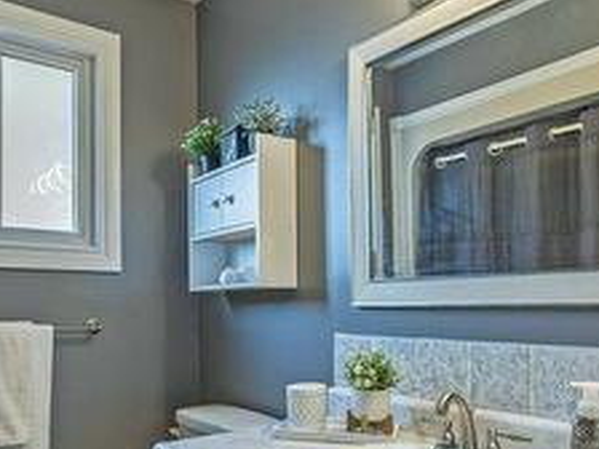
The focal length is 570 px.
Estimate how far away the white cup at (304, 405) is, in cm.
138.8
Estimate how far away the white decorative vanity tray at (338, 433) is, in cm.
132.6
